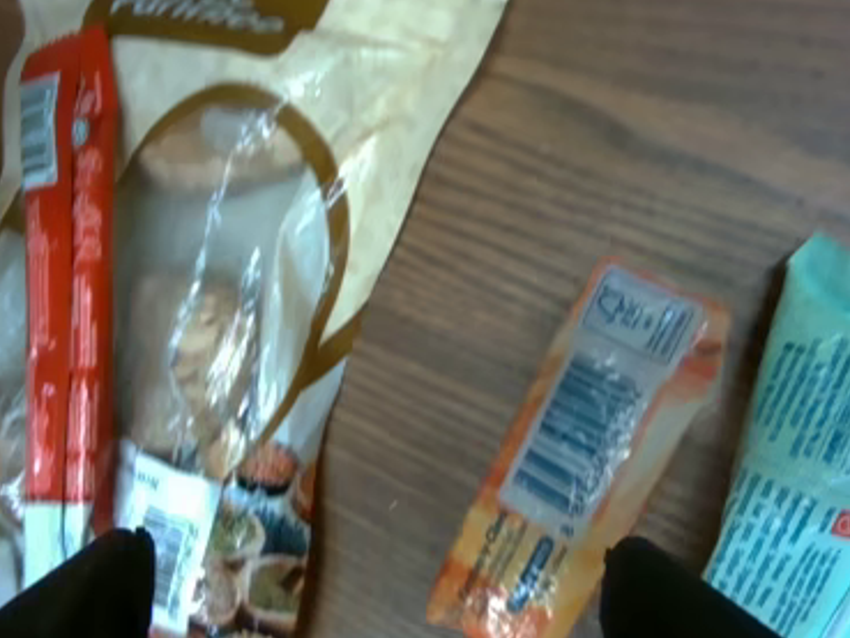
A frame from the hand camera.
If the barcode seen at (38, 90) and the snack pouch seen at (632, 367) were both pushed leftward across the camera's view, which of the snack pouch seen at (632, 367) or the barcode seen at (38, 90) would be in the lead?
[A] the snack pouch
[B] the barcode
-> [B]
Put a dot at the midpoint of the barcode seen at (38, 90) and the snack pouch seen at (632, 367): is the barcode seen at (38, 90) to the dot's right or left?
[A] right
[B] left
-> [B]
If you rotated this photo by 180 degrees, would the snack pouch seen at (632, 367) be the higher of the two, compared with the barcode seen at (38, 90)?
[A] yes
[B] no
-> [A]
